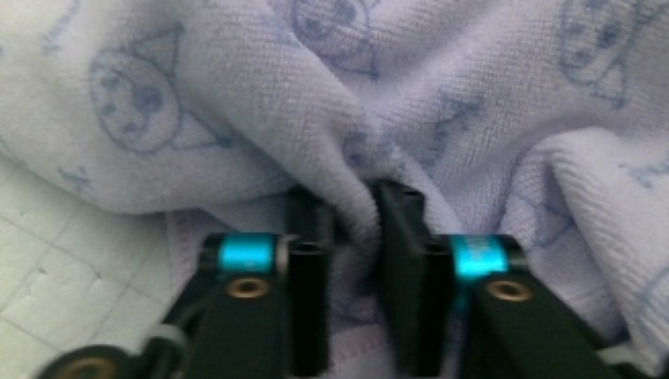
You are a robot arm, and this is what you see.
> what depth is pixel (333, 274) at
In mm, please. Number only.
91
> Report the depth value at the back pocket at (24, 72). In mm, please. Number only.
No back pocket in this image
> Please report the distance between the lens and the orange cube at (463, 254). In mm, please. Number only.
No orange cube in this image
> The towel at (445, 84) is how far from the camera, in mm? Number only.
98
